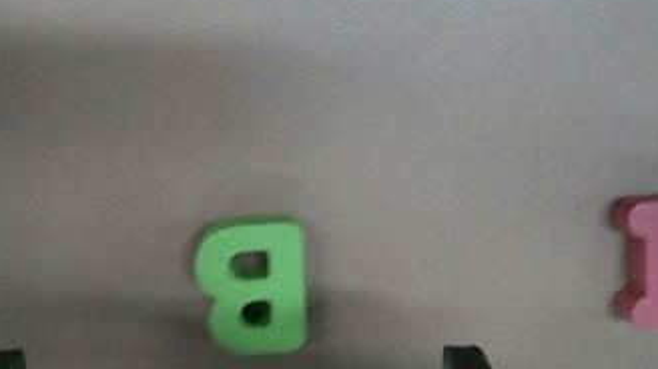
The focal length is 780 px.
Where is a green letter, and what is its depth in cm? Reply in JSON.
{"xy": [249, 263], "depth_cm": 18.4}
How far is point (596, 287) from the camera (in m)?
0.193
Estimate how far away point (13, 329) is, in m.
0.184
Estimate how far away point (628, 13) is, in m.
0.186
